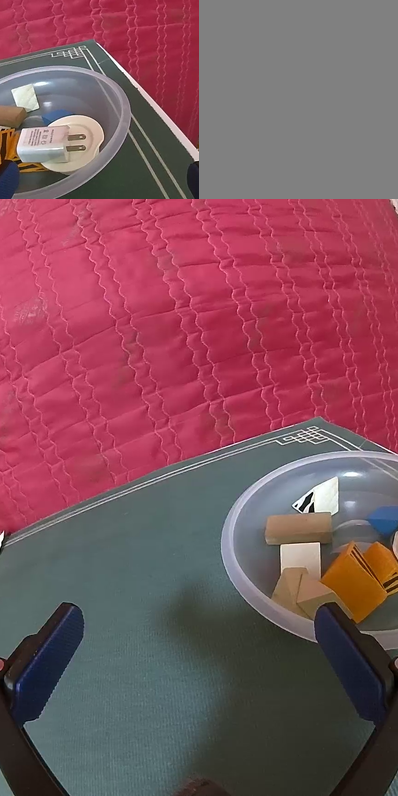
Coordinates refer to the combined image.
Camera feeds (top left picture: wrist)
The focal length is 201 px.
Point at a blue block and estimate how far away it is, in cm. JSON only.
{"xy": [53, 116], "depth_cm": 22.1}
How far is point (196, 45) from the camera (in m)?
0.63
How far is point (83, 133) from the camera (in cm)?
18.9
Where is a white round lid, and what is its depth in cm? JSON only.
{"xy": [87, 142], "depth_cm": 18.0}
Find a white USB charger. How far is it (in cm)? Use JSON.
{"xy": [43, 144], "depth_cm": 15.5}
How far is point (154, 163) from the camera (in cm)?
18.4
